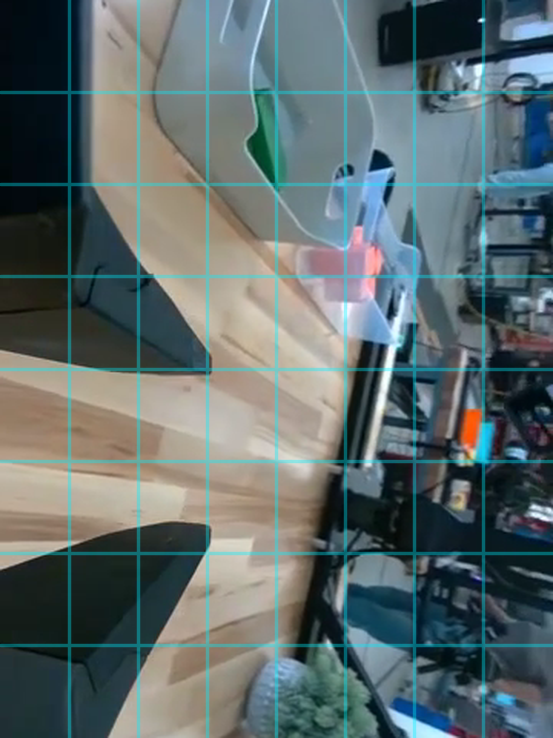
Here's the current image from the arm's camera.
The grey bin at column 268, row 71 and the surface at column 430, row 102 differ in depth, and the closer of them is the grey bin at column 268, row 71.
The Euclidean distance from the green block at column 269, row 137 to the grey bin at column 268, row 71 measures 8.1cm.
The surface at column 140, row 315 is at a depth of 7.2cm.
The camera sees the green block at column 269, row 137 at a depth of 41.1cm.
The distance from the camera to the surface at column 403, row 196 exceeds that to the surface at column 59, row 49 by 361.7cm.
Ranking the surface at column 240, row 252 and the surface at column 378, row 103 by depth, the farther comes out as the surface at column 378, row 103.
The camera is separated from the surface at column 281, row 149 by 43.2cm.
